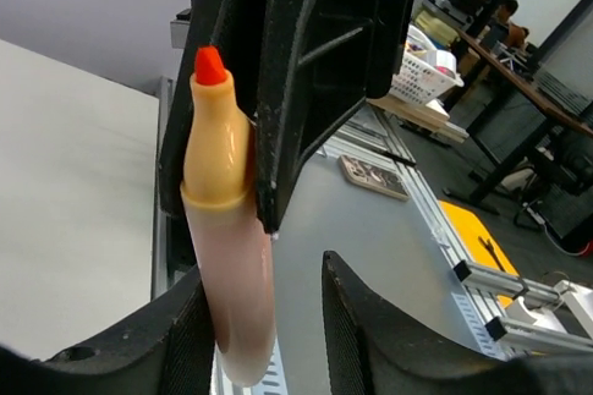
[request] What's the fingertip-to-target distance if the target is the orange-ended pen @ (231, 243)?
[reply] approx. 52 mm
